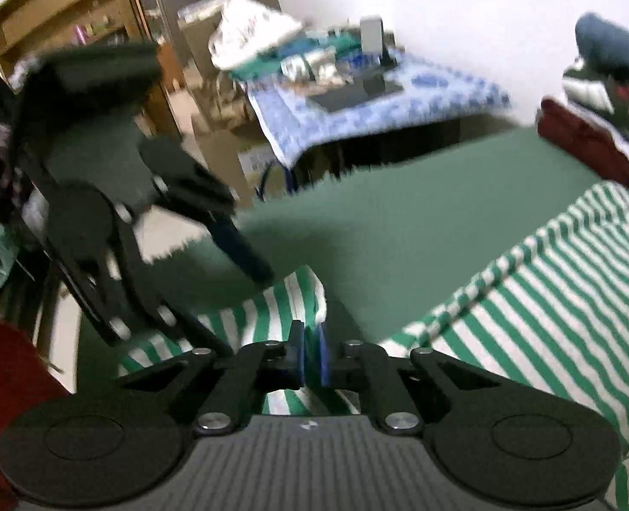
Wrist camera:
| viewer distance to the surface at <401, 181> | 12.3 in |
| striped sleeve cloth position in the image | <287, 306> |
